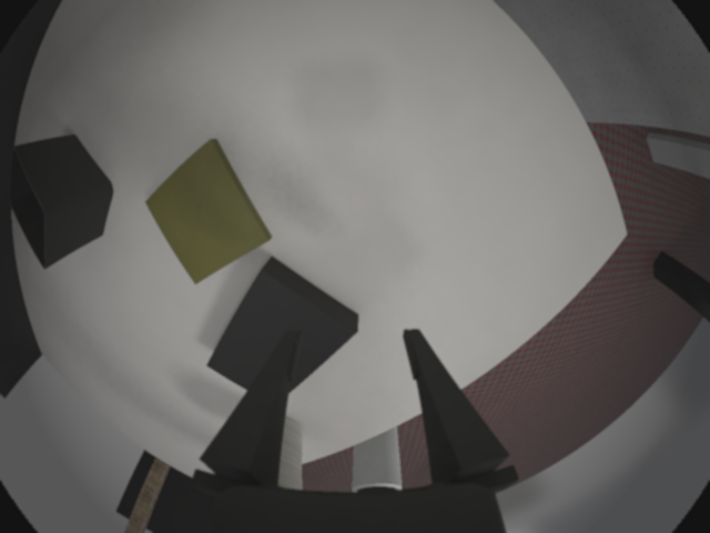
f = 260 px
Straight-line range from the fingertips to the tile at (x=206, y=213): 12.0 cm.
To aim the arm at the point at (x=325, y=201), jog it 1.6 cm to the left and 5.2 cm up.
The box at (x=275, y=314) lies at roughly 16.3 cm from the camera.
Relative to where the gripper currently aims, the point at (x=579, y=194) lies 17.4 cm to the right and 7.1 cm up.
